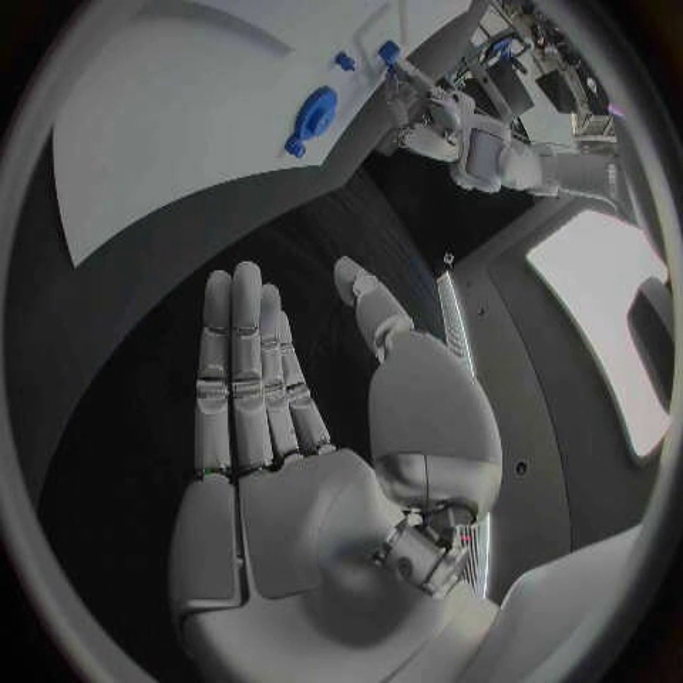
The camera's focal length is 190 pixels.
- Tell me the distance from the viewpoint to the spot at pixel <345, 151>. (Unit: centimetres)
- 39.2 cm.
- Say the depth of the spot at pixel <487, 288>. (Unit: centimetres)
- 174.8 cm.
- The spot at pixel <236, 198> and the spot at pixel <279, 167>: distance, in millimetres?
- 69 mm.
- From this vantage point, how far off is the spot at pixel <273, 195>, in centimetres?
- 28.6 cm.
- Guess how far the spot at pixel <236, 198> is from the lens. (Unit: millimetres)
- 199 mm.
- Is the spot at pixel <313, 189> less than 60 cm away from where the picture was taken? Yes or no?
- Yes.
